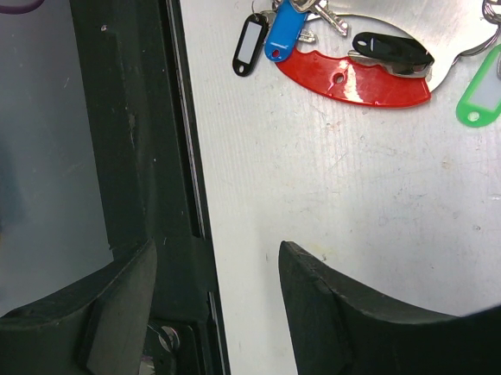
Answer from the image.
The glossy red handle must be brought in line with the gripper. Does it move left or right in the image?

left

Seen from the wrist camera, is moving the black tag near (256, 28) toward the glossy red handle a move to the right or to the left?

right

